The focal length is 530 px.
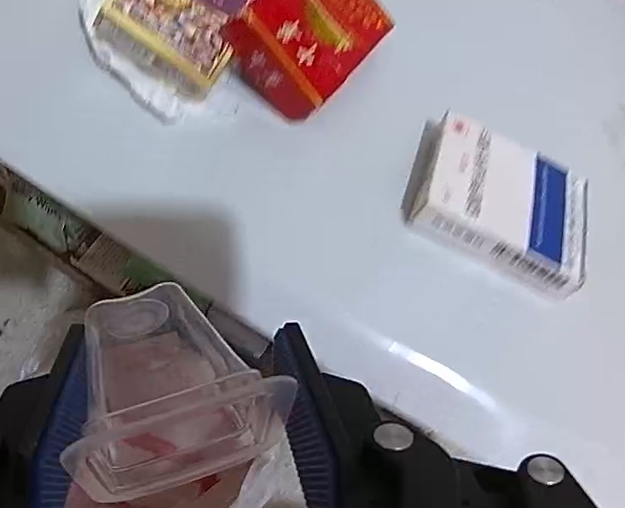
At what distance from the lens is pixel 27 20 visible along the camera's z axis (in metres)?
0.238

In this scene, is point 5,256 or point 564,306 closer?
point 564,306

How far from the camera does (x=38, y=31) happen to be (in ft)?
0.770

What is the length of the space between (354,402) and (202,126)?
168 millimetres

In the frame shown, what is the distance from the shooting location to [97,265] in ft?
1.699

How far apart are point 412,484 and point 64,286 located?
71.1 centimetres

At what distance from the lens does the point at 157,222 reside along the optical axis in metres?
0.203

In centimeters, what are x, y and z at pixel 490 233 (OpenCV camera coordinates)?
(7.4, -0.7, 20.8)

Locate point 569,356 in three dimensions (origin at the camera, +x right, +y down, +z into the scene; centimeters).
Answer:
(11.9, 4.7, 21.6)

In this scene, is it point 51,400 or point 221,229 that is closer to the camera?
point 51,400

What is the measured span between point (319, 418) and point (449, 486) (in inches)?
1.07

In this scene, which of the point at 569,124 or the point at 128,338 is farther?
the point at 569,124

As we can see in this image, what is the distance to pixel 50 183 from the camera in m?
0.201

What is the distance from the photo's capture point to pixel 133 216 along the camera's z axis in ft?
0.665

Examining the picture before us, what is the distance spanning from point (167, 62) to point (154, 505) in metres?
0.533

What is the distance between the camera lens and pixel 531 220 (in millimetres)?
216

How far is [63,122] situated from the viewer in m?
0.213

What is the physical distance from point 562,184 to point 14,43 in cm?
28.8

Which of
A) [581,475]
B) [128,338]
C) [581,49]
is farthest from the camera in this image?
[581,49]

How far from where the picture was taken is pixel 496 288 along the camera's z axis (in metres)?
0.223

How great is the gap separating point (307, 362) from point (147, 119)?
0.162 m

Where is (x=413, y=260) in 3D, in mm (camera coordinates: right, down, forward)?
(43, 3, 220)

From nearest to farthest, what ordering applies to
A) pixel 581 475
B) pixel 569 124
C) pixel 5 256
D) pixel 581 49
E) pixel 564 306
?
pixel 581 475 < pixel 564 306 < pixel 569 124 < pixel 581 49 < pixel 5 256
